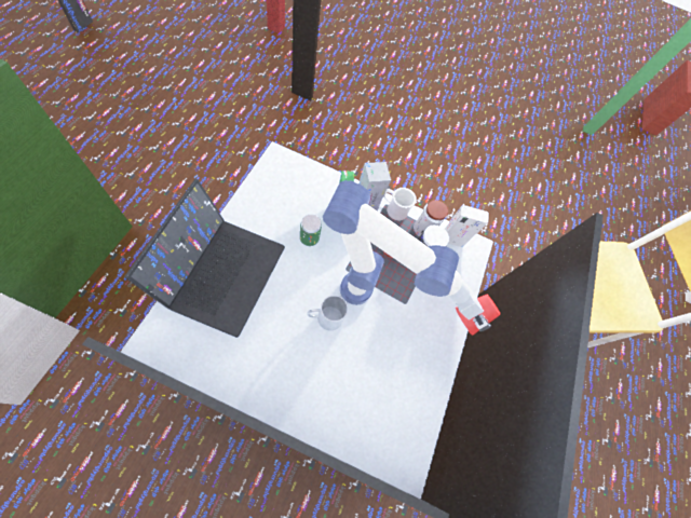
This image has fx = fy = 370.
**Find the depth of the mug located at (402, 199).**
1.32 m.

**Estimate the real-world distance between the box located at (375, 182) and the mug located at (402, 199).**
0.23 m.

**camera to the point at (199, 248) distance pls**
1.12 m.

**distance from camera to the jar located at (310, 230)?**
1.13 m.

